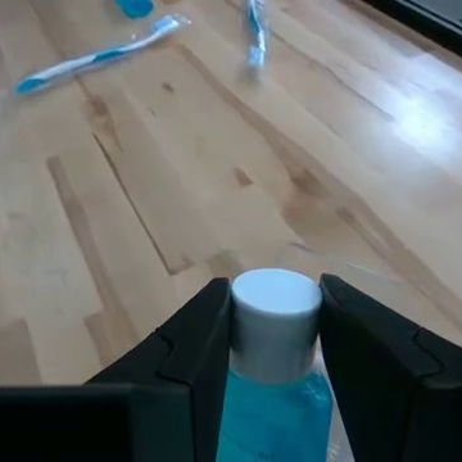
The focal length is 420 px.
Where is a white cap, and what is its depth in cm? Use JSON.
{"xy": [276, 295], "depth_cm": 10.2}
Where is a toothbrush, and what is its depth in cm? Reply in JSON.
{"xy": [168, 25], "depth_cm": 45.6}
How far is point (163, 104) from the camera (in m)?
0.38
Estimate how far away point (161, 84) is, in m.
0.40
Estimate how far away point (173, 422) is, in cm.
4.8
